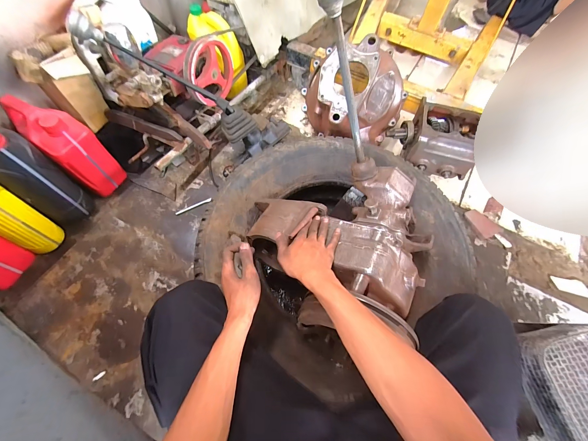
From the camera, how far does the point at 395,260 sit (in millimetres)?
503

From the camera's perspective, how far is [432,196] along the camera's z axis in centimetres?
70.4

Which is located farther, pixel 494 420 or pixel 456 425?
pixel 494 420

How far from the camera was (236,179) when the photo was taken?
0.70 m

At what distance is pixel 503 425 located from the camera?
1.195ft

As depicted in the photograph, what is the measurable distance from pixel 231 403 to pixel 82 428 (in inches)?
9.10

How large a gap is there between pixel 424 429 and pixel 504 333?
0.28 meters

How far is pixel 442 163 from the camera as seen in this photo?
2.738ft

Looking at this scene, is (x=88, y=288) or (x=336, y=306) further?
(x=88, y=288)

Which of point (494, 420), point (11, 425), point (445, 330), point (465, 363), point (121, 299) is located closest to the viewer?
point (11, 425)

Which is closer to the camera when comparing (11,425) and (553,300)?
(11,425)

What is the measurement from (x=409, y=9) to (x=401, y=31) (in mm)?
169

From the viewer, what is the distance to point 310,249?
46.0 centimetres

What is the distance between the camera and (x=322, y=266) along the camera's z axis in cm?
43.3

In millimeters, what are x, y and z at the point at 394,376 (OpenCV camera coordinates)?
(115, 180, 298)

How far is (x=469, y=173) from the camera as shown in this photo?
1.00 meters

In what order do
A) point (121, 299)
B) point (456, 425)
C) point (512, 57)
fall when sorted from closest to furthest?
point (456, 425), point (121, 299), point (512, 57)

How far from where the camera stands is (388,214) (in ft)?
1.80

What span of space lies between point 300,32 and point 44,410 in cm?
124.4

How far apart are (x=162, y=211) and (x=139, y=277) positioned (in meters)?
0.22

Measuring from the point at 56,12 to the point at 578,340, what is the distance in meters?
1.38

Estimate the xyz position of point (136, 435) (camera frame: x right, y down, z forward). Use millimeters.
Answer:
(-263, 359, 434)

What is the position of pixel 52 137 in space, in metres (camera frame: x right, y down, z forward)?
(-0.605, -0.209, 0.650)
